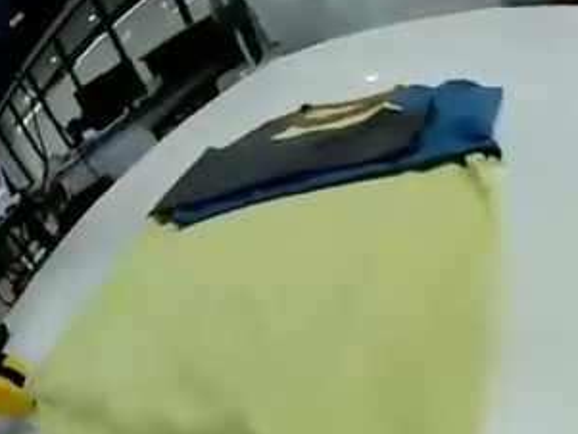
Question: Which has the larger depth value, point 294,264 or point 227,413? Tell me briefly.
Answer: My answer is point 294,264.

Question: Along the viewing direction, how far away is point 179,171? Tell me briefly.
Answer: Its depth is about 564 mm.

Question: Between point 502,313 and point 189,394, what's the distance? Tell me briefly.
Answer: Around 155 mm.

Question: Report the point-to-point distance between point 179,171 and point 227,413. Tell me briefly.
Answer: approx 445 mm

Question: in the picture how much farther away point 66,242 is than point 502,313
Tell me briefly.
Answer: Depth difference is 503 mm.

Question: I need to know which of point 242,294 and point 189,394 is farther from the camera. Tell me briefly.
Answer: Point 242,294, it's more distant.

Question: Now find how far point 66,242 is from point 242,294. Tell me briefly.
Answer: I'd say 556 mm.

